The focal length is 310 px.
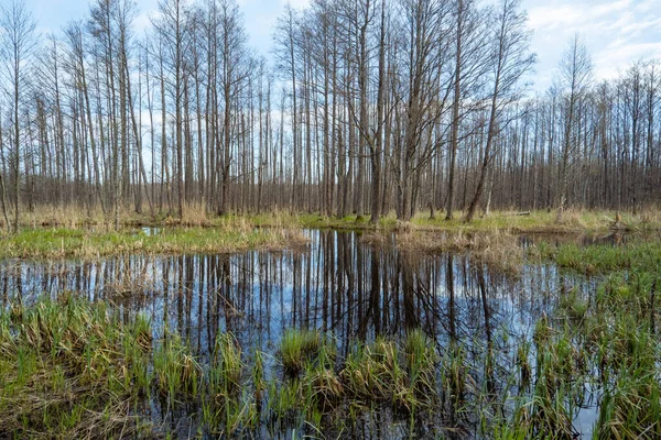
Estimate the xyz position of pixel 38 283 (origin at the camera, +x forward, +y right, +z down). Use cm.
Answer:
(587, -548, 119)

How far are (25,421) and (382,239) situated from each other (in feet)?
34.8

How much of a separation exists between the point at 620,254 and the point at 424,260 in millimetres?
4309

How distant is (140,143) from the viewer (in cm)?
2227

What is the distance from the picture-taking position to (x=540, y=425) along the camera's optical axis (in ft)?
7.08

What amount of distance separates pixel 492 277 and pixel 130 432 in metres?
6.66

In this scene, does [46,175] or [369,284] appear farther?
[46,175]

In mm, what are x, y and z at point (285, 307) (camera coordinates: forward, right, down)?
(5020, -714, 1402)

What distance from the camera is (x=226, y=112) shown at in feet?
60.9

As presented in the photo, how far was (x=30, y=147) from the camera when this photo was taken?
14.8m

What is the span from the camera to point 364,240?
12523mm

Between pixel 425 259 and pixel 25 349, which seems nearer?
pixel 25 349

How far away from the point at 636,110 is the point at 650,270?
91.8ft

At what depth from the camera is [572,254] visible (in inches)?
298

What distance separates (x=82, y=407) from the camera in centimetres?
224

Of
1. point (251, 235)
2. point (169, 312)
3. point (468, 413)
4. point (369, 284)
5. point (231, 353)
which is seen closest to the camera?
point (468, 413)

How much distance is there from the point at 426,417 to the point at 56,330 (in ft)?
12.8

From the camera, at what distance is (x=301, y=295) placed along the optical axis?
225 inches

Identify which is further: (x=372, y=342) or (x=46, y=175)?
(x=46, y=175)

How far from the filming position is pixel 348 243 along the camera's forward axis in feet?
39.8

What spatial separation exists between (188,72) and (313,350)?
20.2 metres

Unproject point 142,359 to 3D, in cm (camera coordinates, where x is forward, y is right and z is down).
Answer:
(292, -175, 130)

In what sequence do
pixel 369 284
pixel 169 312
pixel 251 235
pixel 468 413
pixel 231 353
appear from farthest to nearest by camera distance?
pixel 251 235 > pixel 369 284 > pixel 169 312 > pixel 231 353 > pixel 468 413
